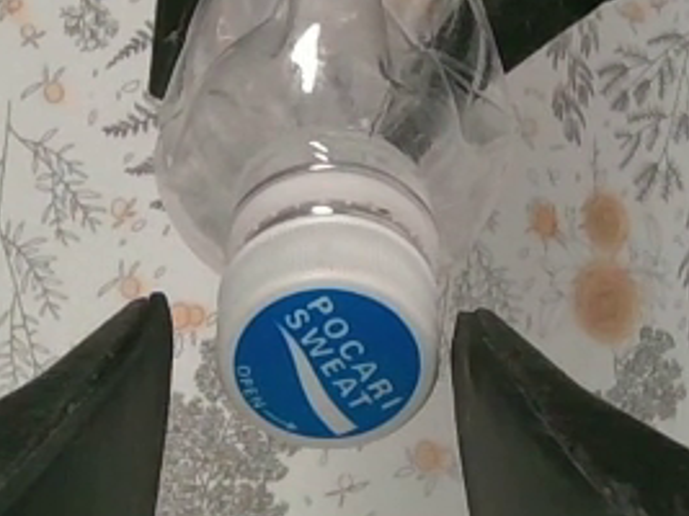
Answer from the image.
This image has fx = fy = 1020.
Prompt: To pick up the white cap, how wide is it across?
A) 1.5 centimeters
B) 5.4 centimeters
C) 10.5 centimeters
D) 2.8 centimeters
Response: D

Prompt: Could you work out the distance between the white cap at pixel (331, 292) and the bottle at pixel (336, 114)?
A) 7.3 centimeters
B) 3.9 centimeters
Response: B

